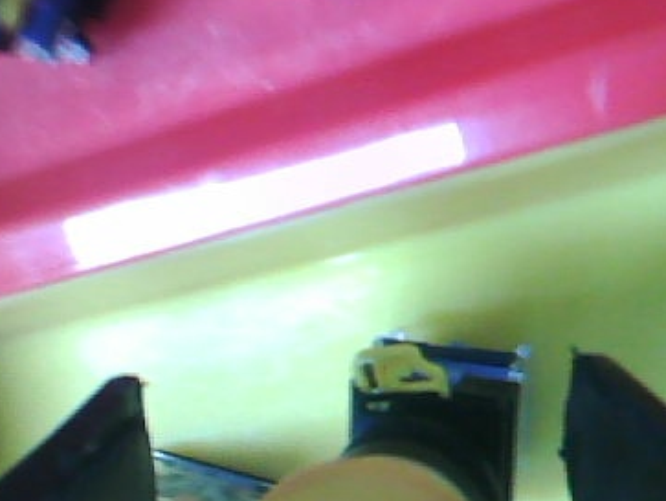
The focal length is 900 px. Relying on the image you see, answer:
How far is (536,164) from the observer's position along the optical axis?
5.83 inches

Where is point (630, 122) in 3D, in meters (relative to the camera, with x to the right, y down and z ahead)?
(0.046, -0.020, 0.138)

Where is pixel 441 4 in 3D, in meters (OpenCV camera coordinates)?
(0.021, -0.048, 0.172)

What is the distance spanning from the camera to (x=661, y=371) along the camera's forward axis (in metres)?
0.177

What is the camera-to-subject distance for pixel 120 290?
19.8 centimetres

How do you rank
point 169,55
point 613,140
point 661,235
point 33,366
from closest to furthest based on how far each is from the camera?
point 613,140
point 661,235
point 169,55
point 33,366

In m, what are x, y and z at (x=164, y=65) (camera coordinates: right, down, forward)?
(-0.036, -0.040, 0.193)

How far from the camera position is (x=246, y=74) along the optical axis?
0.615ft

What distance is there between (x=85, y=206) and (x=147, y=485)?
0.076m

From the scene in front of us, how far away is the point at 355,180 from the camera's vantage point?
15.5 cm

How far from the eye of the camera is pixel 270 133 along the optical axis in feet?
0.548

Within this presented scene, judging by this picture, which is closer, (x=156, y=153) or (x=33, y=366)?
(x=156, y=153)

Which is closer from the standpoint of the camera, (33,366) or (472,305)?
(472,305)

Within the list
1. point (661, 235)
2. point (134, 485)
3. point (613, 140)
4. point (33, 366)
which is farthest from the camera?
point (33, 366)

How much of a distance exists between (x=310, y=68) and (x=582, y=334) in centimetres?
7.6

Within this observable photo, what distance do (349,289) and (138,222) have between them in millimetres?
48

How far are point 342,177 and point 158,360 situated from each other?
78 millimetres

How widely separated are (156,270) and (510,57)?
0.081m

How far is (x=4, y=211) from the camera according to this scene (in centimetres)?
18.8

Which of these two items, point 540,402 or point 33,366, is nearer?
point 540,402

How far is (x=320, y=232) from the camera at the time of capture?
0.178 meters

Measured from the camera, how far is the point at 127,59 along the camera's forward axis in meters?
0.195

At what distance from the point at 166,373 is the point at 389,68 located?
8.9 cm
